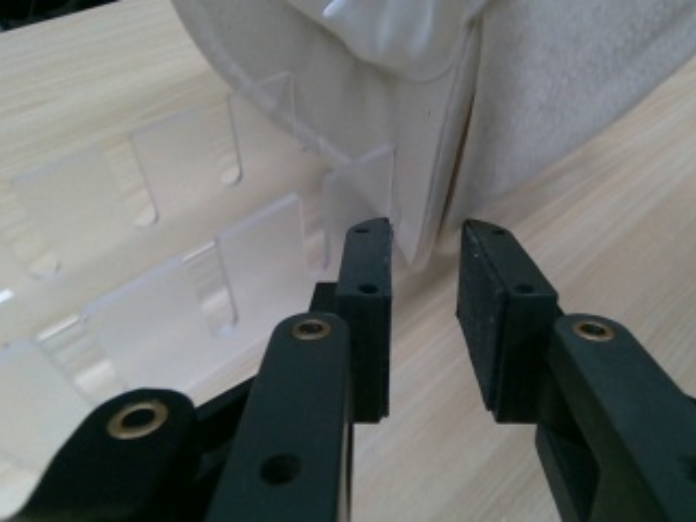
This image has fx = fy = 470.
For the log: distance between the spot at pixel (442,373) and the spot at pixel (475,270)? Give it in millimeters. about 98mm
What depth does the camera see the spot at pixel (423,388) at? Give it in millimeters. about 181mm
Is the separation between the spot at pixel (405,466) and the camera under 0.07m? no
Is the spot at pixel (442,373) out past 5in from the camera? yes
